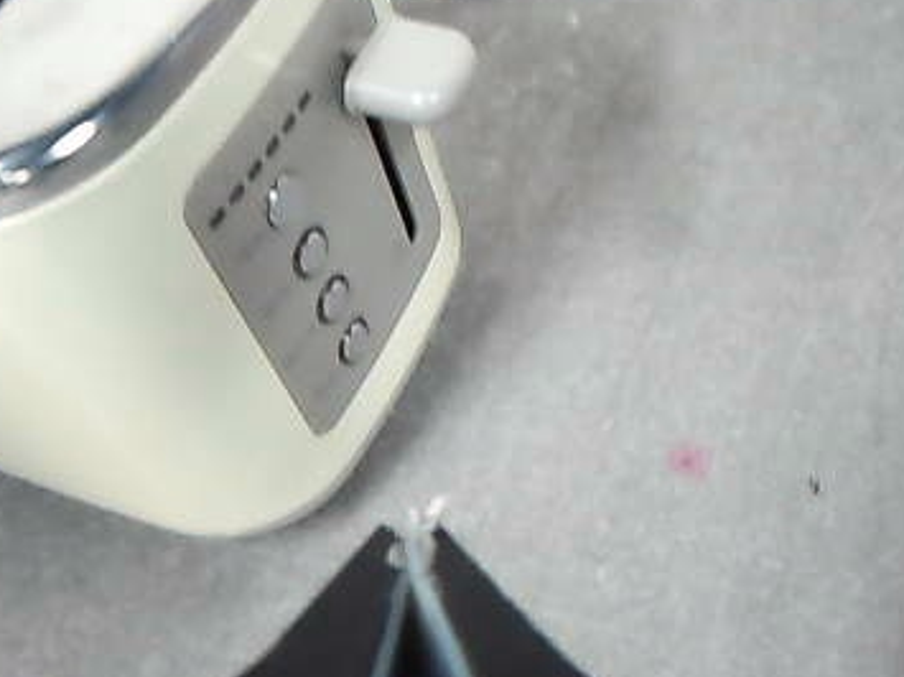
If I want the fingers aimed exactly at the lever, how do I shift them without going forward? Slide 5 millimetres left and 29 millimetres up.
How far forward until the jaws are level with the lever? That'd be 168 millimetres.
